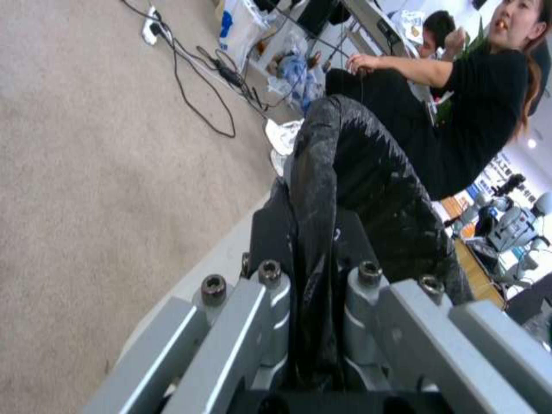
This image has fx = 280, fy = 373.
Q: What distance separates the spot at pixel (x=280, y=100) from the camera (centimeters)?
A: 219.0
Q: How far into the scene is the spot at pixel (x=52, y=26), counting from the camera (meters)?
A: 0.764
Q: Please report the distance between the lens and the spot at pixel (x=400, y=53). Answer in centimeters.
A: 132.0
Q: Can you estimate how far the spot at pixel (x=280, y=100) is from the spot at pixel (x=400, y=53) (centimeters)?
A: 103.5
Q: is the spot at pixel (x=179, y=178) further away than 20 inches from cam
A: Yes.
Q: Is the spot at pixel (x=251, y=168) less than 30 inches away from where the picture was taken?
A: No.
